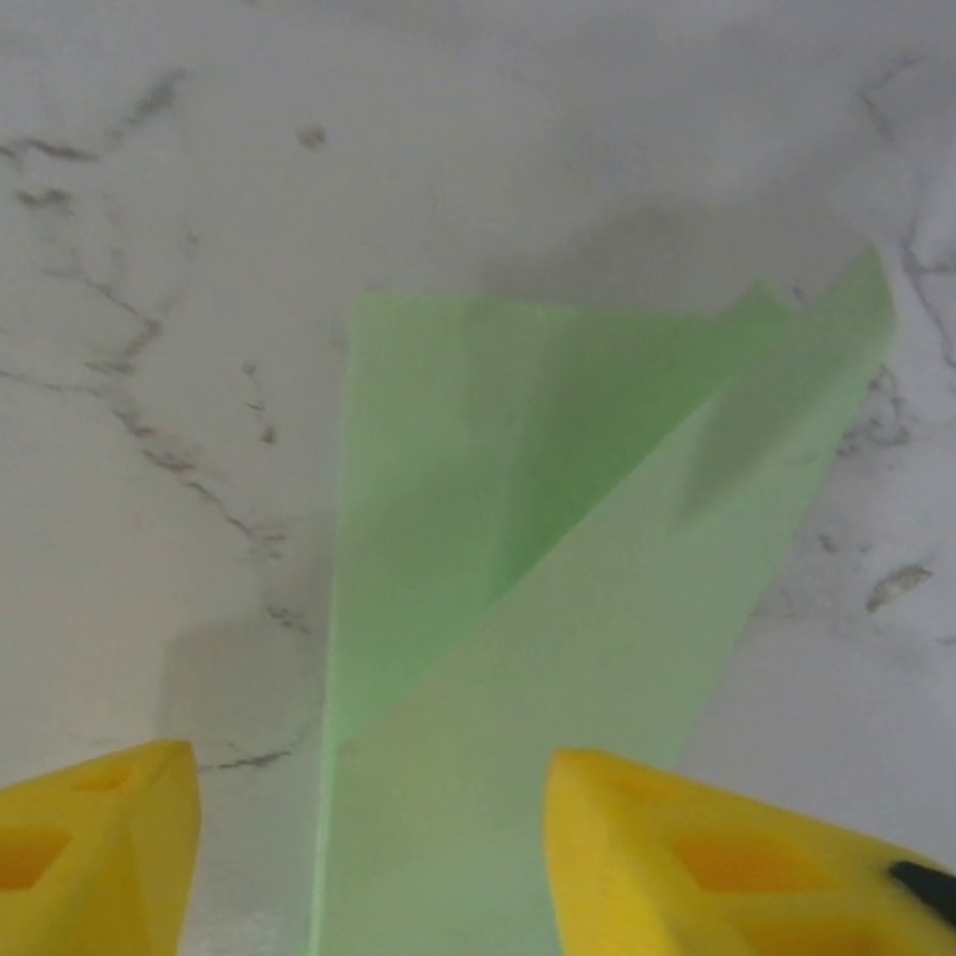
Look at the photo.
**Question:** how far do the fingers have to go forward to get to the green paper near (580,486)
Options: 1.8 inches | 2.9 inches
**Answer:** 1.8 inches

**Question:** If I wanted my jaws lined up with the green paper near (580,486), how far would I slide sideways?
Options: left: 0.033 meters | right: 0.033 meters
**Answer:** right: 0.033 meters

